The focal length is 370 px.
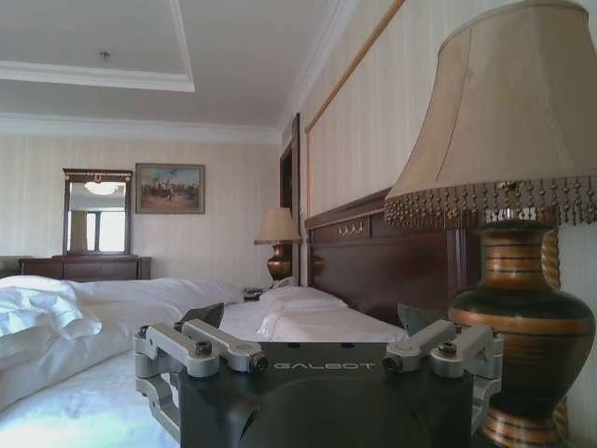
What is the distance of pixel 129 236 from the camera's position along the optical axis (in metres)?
4.18

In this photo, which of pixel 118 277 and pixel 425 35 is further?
pixel 118 277

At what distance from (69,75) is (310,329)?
3.39 metres

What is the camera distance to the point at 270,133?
4.60m

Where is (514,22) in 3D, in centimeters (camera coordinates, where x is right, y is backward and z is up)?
(31.9, -52.5, 29.5)

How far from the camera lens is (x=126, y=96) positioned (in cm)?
360.6

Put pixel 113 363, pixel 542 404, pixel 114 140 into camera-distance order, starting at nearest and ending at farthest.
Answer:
pixel 542 404 → pixel 113 363 → pixel 114 140

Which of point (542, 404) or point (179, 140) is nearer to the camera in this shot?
point (542, 404)

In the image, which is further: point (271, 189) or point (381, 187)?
point (271, 189)

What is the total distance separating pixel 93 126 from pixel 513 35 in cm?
461.5

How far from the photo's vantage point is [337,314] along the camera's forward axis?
1.50 m

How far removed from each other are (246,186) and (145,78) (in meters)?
1.63

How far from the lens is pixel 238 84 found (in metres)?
3.40

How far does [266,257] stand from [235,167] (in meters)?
1.16

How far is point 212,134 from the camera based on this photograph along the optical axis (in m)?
4.46

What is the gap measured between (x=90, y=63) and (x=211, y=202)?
1.86 m

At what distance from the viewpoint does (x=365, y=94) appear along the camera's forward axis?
6.097ft

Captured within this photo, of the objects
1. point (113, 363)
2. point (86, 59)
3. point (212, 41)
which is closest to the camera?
point (113, 363)

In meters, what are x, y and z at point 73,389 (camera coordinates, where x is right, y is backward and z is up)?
(-0.591, -0.968, -0.436)

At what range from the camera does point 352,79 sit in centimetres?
205.7

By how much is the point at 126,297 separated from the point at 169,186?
3.01 meters

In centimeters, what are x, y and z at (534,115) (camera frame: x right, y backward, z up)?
(31.9, -48.1, 14.8)

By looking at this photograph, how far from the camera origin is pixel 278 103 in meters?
3.84
